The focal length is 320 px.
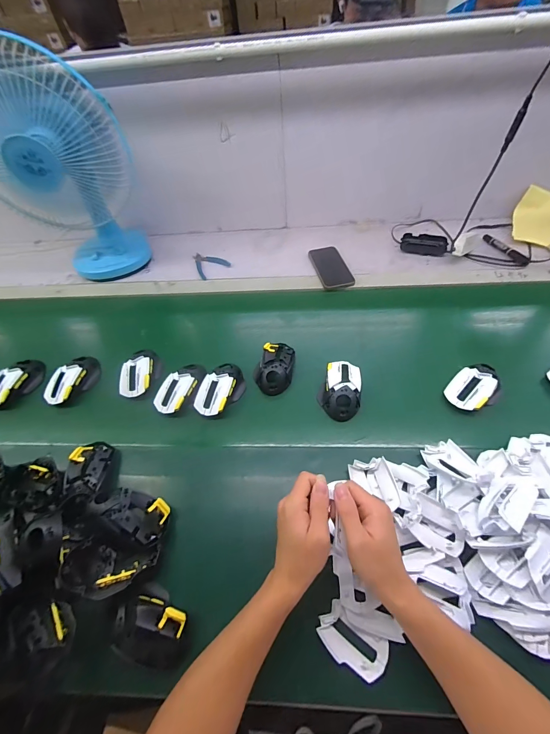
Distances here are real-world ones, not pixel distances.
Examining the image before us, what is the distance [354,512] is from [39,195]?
840mm

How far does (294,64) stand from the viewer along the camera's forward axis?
0.65 metres

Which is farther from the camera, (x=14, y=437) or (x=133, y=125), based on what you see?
(x=133, y=125)

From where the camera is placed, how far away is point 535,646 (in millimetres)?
355

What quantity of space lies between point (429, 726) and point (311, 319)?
0.66 m

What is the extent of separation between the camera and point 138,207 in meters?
0.87

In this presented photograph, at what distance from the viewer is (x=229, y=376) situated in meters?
0.59

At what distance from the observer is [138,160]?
83.8cm

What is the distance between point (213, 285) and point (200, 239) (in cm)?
20.9

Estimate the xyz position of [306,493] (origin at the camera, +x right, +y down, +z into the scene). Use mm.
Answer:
(37, 147, 371)

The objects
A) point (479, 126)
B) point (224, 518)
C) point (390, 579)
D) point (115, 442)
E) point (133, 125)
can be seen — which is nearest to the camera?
point (390, 579)

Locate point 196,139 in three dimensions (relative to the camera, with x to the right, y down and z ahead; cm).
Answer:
(-21.6, -62.9, 87.9)

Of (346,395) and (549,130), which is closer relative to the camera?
(346,395)

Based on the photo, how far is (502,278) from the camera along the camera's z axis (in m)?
0.73

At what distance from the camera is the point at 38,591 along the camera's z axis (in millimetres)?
414

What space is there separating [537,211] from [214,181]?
0.87m

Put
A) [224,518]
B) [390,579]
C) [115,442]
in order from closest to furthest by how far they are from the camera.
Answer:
1. [390,579]
2. [224,518]
3. [115,442]

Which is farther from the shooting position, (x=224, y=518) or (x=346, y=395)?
(x=346, y=395)

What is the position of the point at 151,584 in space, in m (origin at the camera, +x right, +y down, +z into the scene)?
(-0.163, 0.287, 0.420)

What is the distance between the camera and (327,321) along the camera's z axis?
701 mm

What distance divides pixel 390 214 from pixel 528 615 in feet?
2.99

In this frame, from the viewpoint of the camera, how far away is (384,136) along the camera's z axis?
81.8 centimetres

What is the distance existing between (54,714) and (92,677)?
1.173ft
